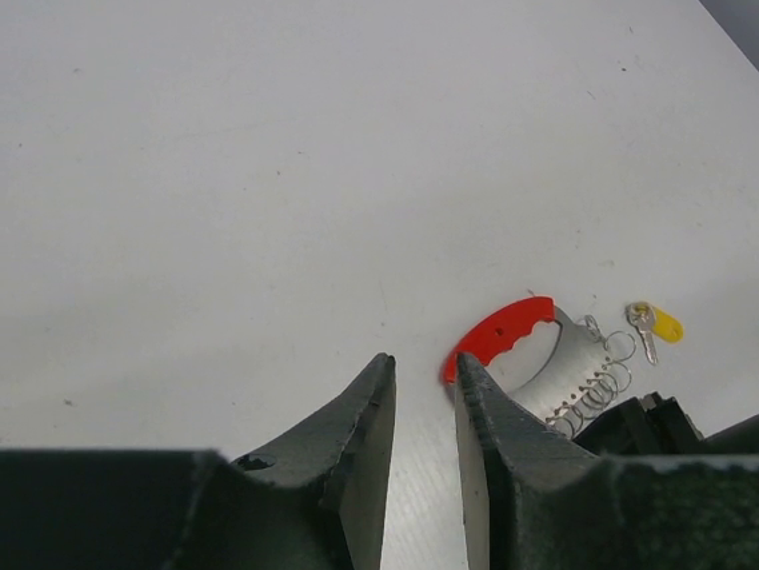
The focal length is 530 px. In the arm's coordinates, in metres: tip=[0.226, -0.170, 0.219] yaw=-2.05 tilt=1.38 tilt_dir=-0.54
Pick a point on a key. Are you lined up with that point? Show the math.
Key: pixel (642, 314)
Where the gripper would land if lowered straight down: (333, 476)
Error right in the picture: about 0.242 m
Error up in the picture: about 0.141 m
Picture right, in the arm's axes = (cos(yaw), sin(yaw)) = (cos(-2.05), sin(-2.05)) = (-0.461, -0.887)
Picture up, in the arm's axes = (-sin(yaw), cos(yaw)) = (0.887, -0.461)
Move = error right * picture right + error up * picture up = 0.242 * (-0.461, -0.887) + 0.141 * (0.887, -0.461) = (0.014, -0.280) m
New position = tip + move = (0.226, -0.170) + (0.014, -0.280) = (0.240, -0.450) m
Distance to move = sqrt(0.014^2 + (-0.280)^2) = 0.280 m
Lined up (within 0.02 m)? 0.280 >= 0.02, so no
